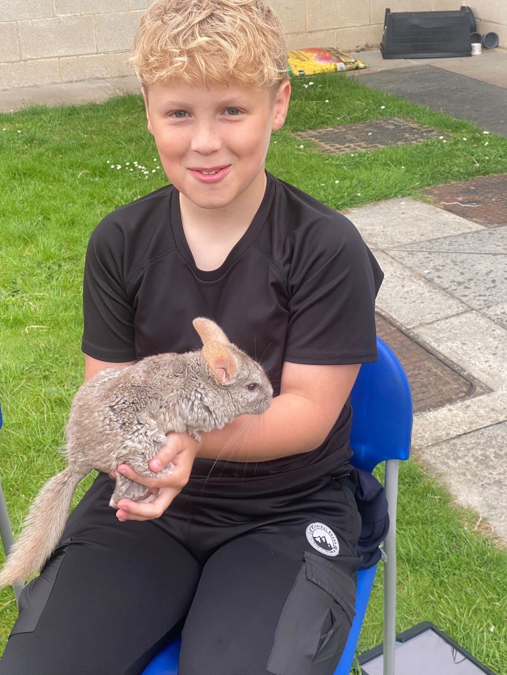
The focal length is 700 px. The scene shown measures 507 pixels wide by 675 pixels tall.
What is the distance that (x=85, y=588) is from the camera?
1.71 m

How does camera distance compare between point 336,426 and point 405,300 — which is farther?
point 405,300

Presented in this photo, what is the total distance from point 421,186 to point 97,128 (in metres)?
3.72

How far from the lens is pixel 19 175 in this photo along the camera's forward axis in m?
6.48

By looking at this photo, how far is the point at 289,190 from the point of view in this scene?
214 cm

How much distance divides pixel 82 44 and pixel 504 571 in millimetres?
9471

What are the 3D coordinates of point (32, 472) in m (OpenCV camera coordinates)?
(-1.02, 0.63, 3.23)

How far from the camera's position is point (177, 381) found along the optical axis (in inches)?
74.2

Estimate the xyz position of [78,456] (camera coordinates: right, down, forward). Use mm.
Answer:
(-471, 320, 1872)

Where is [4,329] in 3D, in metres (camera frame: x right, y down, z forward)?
(-1.55, -0.05, 4.33)

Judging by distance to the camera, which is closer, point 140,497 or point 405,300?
point 140,497

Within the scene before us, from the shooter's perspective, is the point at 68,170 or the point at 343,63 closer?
the point at 68,170

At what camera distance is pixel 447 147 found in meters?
6.90

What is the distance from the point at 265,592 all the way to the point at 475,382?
2359 millimetres

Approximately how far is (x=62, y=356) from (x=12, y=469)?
3.13ft

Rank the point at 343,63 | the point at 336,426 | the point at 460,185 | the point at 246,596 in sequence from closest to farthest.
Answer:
1. the point at 246,596
2. the point at 336,426
3. the point at 460,185
4. the point at 343,63

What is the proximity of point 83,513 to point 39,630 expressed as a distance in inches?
15.4

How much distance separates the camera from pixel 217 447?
74.5 inches

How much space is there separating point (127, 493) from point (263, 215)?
0.86m

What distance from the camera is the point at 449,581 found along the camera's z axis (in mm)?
2611

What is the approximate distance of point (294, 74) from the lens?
9672 mm

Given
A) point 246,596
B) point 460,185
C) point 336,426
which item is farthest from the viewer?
point 460,185

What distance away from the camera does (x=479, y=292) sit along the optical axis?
4547 millimetres
